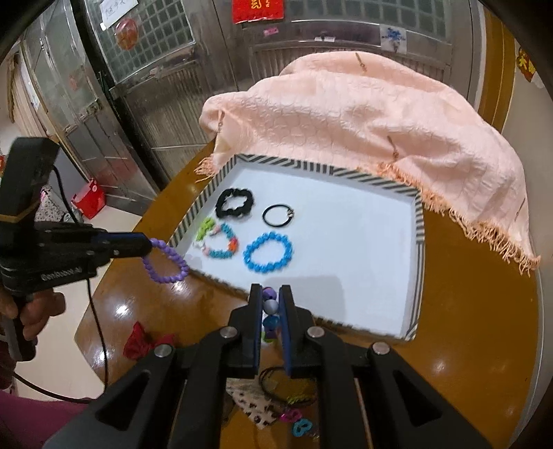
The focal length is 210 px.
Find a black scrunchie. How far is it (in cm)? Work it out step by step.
Position in the image: (244, 209)
Edges: (216, 204), (253, 201)
Size in pixels = √((253 - 216)² + (204 - 201)²) = 37 px
True size ≈ 6.1 cm
Depth = focal length · true size / size in pixels = 210 · 6.1 / 37 = 34.6 cm
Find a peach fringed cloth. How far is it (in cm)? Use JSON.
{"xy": [362, 111], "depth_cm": 31.0}
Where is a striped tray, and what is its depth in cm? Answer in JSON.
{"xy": [356, 229], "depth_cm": 27.9}
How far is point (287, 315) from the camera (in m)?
0.092
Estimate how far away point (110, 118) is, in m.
0.841
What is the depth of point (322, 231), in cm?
28.7
